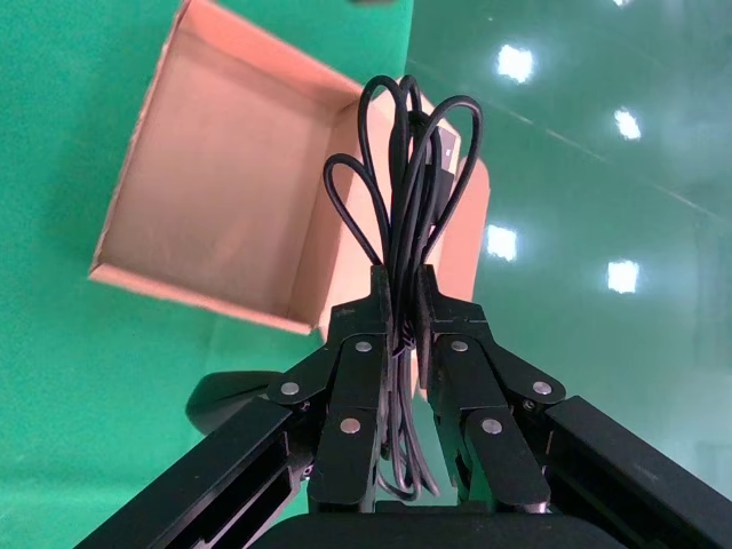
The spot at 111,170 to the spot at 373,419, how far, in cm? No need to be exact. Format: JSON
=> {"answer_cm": 39}
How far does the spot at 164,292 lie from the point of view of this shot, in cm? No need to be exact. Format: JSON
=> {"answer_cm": 39}
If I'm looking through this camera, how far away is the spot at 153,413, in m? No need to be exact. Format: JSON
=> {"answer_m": 0.40}
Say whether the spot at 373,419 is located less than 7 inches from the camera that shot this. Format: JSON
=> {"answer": true}
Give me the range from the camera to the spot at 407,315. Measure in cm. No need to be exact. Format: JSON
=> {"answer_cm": 15}
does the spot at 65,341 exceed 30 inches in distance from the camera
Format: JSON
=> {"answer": false}
